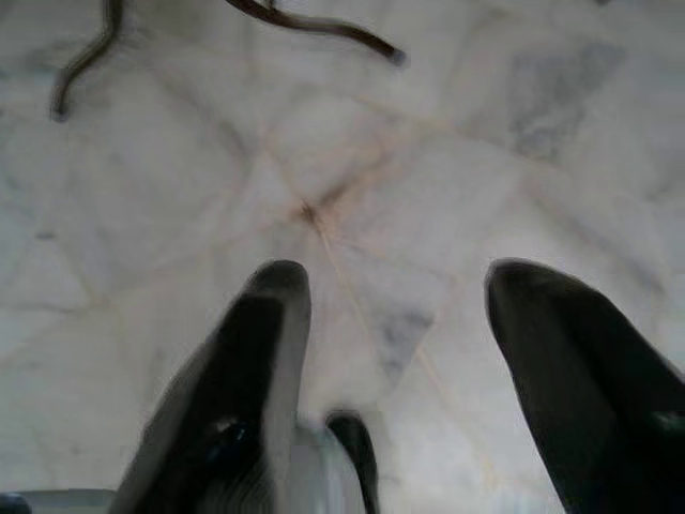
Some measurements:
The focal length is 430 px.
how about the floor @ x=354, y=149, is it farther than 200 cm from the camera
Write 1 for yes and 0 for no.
0
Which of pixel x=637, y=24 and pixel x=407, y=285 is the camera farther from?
pixel x=637, y=24
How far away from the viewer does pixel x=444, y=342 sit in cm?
63.6
